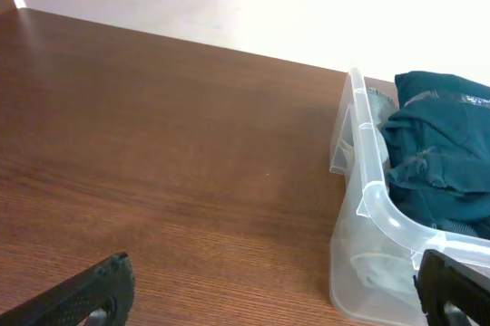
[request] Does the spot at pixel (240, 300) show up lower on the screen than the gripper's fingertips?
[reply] Yes.
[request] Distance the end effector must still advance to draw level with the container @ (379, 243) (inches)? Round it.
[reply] Close to 2 inches.
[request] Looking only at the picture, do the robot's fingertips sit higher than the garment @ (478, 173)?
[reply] No.
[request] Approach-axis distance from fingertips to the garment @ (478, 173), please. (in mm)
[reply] 109 millimeters in the pointing direction.
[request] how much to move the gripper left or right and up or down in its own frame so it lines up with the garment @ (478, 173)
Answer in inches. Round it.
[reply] In the end effector's frame, pointing the fingers straight at the garment @ (478, 173) calls for a shift of 5 inches to the right and 1 inch down.
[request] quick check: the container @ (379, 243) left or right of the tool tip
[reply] Should be right.
